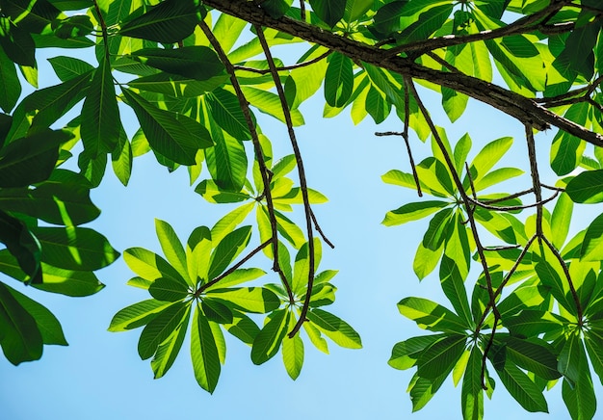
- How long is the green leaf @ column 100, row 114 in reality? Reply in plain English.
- close to 20 cm
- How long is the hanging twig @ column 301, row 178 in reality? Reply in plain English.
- close to 69 cm
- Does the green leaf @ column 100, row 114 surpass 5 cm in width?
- yes
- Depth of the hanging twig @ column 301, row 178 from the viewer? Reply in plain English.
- It's about 226 cm away.
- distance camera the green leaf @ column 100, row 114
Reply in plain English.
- I'd say 202 cm.
